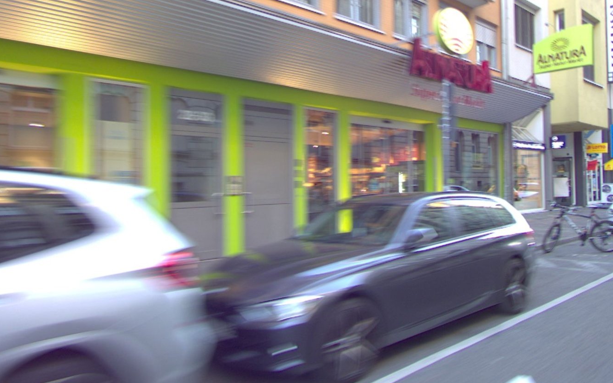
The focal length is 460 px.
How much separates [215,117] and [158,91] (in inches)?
60.4

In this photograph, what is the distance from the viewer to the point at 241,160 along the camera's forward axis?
28.3 feet

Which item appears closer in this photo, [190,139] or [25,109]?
[190,139]

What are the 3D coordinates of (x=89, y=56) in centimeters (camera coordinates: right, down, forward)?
(-328, -196, 679)

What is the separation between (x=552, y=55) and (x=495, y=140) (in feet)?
10.3

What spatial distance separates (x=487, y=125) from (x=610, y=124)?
12.2 metres

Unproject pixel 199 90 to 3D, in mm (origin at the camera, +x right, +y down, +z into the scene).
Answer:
(-1902, -1744, 8056)

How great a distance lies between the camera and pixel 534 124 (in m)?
18.3

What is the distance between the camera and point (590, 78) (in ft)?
59.2

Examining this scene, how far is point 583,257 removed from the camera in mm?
9019

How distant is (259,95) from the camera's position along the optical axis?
29.0 ft

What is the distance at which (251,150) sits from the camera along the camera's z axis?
29.0 feet

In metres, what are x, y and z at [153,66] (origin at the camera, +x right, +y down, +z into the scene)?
(-2.52, -1.99, 7.45)

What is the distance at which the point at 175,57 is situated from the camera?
7.37 meters

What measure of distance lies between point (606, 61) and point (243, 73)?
18055 millimetres

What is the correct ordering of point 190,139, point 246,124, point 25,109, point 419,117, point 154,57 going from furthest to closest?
point 419,117 > point 25,109 > point 190,139 > point 246,124 > point 154,57

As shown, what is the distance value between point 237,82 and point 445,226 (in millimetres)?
5110

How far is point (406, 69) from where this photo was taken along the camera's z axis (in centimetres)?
932

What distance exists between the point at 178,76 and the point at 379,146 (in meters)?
12.1

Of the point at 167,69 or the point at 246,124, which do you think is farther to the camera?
the point at 246,124

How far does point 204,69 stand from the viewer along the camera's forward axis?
7922 mm

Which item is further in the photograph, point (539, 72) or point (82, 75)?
point (539, 72)

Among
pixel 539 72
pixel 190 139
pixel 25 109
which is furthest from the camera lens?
pixel 539 72
